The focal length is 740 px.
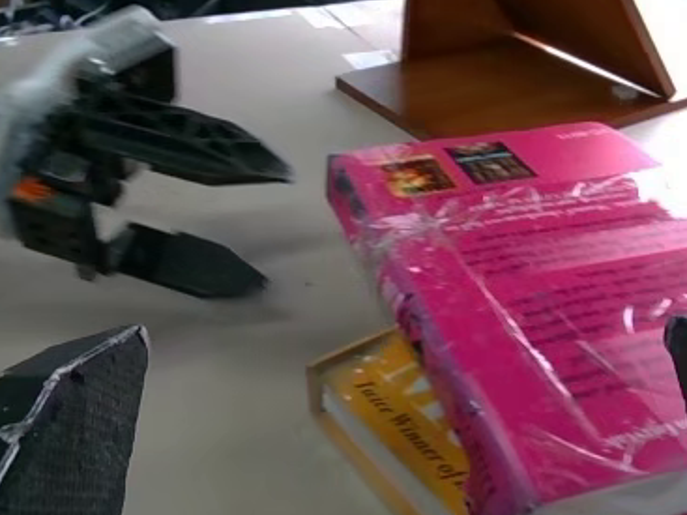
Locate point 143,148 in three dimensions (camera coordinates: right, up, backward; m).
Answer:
(-0.078, 0.042, -0.288)

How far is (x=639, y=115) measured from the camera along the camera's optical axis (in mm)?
491

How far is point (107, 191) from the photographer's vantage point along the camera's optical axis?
12.34 inches

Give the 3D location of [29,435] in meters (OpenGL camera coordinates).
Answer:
(-0.029, -0.017, -0.068)

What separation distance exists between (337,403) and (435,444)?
39 millimetres

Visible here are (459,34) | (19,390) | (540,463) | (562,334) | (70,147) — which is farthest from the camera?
(459,34)

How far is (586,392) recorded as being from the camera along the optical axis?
0.219 metres

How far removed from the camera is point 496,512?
195 mm

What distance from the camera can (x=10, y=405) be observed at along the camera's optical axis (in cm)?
7.2

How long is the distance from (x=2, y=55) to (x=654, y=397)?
1.893 feet

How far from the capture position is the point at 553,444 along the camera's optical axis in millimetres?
203

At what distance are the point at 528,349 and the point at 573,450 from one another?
4.1 cm

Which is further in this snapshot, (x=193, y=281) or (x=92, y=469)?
(x=193, y=281)

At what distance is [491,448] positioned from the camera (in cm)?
20.4

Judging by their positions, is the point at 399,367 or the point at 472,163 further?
the point at 472,163

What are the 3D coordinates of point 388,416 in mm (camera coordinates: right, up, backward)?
(15, -53, -248)

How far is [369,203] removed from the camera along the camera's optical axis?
0.313m

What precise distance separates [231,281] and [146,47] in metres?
0.114

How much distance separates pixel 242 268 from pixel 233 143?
79 millimetres

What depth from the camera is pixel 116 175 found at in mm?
316

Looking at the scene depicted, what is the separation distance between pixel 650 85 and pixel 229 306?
34.7cm

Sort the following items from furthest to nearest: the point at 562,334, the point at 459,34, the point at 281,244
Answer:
the point at 459,34
the point at 281,244
the point at 562,334

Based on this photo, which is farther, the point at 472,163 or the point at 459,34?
the point at 459,34
